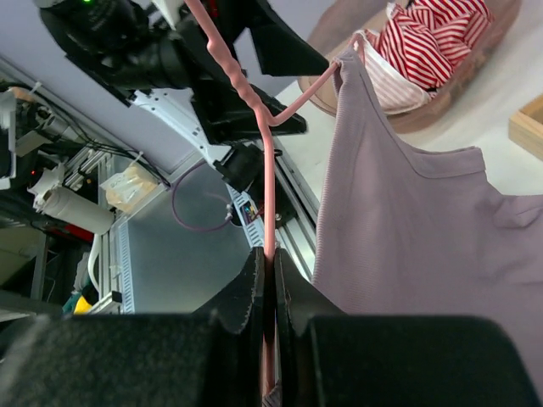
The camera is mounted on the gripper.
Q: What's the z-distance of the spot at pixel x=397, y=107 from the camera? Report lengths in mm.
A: 588 millimeters
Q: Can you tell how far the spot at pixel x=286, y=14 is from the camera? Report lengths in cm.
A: 78.2 centimeters
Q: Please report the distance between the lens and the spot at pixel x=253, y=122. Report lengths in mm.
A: 281 millimeters
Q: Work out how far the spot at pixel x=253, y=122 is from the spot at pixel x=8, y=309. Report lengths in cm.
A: 247.7 centimeters
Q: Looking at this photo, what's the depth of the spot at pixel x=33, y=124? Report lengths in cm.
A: 73.6 centimeters
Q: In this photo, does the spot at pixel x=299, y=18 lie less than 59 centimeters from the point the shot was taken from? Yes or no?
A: no
